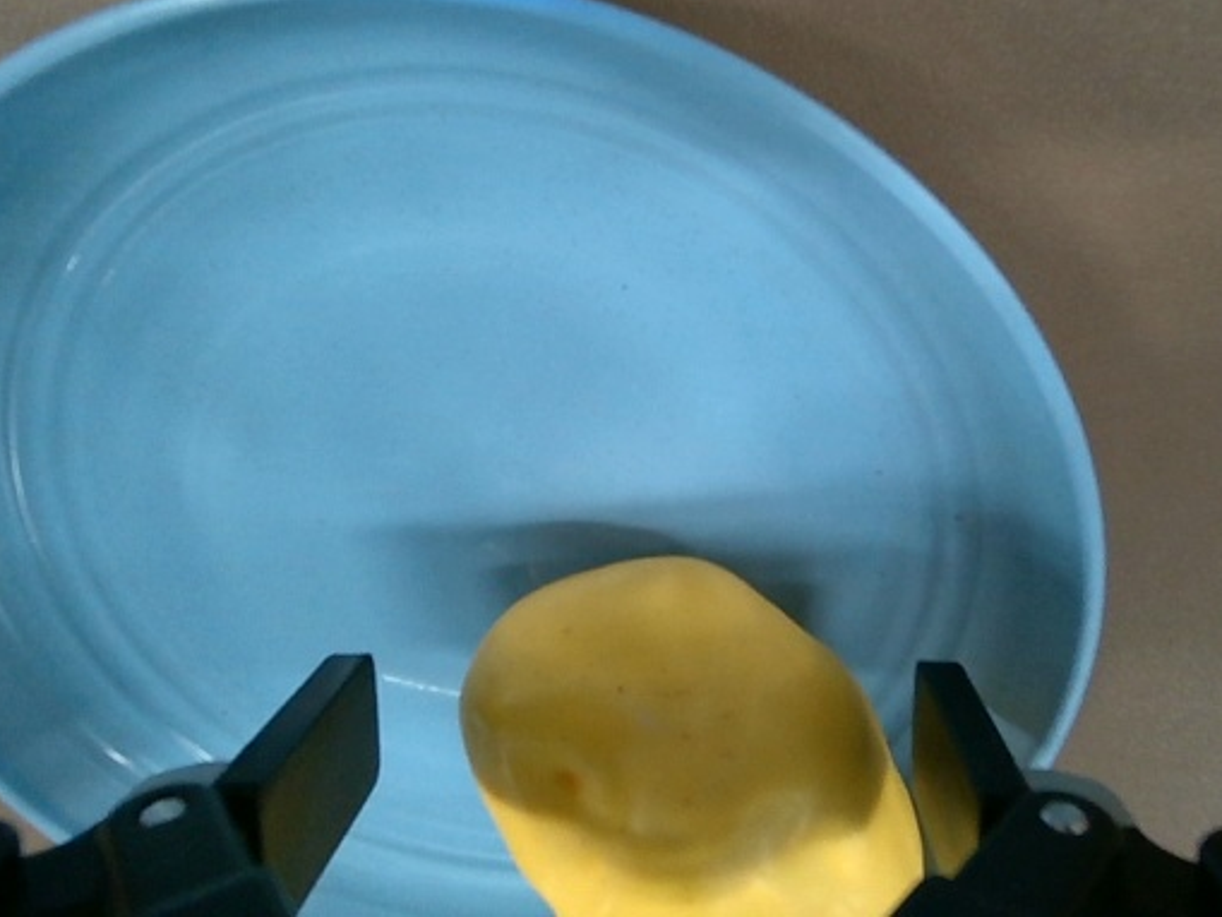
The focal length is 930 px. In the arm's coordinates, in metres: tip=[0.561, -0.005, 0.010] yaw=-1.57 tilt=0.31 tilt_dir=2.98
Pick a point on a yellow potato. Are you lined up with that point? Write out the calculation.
Yellow potato: pixel (678, 759)
Where the gripper would land: (653, 682)
Offset right in the image ≈ 0.006 m
Offset up in the image ≈ 0.012 m, after correcting for the viewing angle (in raw pixels, the point is below the landing spot)
Image right, in the arm's axes = (cos(yaw), sin(yaw)) = (cos(-1.57), sin(-1.57)) = (0.001, -1.000)
Image up, in the arm's axes = (-sin(yaw), cos(yaw)) = (1.000, 0.001)
Move = offset right × image right + offset up × image up = 0.006 × (0.001, -1.000) + 0.012 × (1.000, 0.001) = (0.012, -0.006) m
Target = tip + move = (0.561, -0.005) + (0.012, -0.006) = (0.573, -0.011) m
Length of the move = √(0.012² + (-0.006)²) = 0.013 m
Lined up (within 0.02 m)? 0.013 < 0.02, so yes
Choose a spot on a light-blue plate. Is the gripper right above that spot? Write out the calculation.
Light-blue plate: pixel (385, 298)
Where the gripper would land: (653, 682)
Offset right in the image ≈ -0.043 m
Offset up in the image ≈ 0.067 m
Image right, in the arm's axes = (cos(yaw), sin(yaw)) = (cos(-1.57), sin(-1.57)) = (0.001, -1.000)
Image up, in the arm's axes = (-sin(yaw), cos(yaw)) = (1.000, 0.001)
Move = offset right × image right + offset up × image up = -0.043 × (0.001, -1.000) + 0.067 × (1.000, 0.001) = (0.067, 0.043) m
Target = tip + move = (0.561, -0.005) + (0.067, 0.043) = (0.628, 0.038) m
Length of the move = √(0.067² + 0.043²) = 0.080 m
Lined up (within 0.02 m)? 0.080 ≥ 0.02, so no
